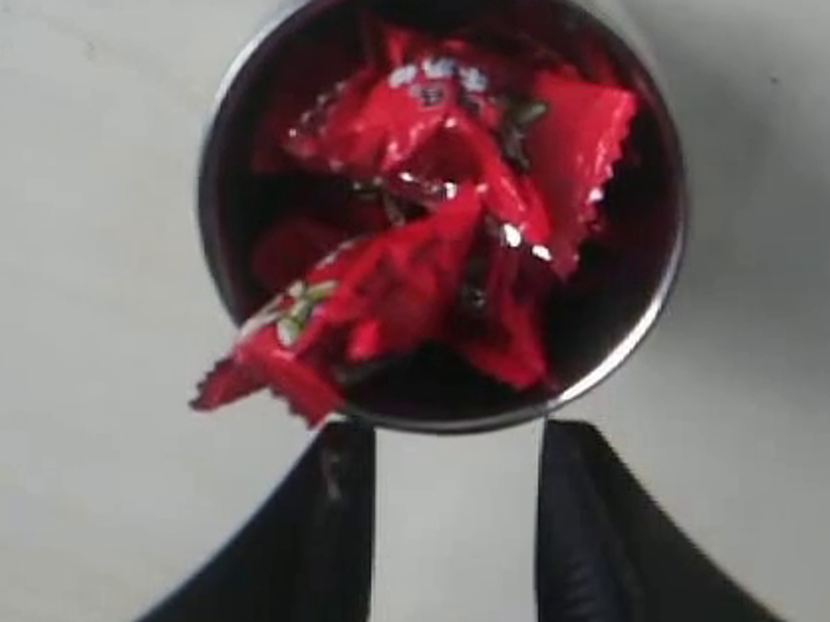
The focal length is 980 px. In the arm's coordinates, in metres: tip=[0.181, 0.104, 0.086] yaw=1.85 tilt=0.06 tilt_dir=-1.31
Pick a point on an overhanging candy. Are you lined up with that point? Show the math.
Overhanging candy: at (280, 362)
Where the gripper would land: (465, 430)
Gap right in the image ≈ -0.023 m
Gap up in the image ≈ 0.015 m
Image right, in the arm's axes = (cos(yaw), sin(yaw)) = (cos(1.85), sin(1.85)) = (-0.276, 0.961)
Image up, in the arm's axes = (-sin(yaw), cos(yaw)) = (-0.961, -0.276)
Move = gap right × image right + gap up × image up = -0.023 × (-0.276, 0.961) + 0.015 × (-0.961, -0.276) = (-0.008, -0.026) m
New position = tip + move = (0.181, 0.104) + (-0.008, -0.026) = (0.173, 0.078) m
Distance to move = √((-0.008)² + (-0.026)²) = 0.027 m
Lined up (within 0.02 m)? 0.027 ≥ 0.02, so no
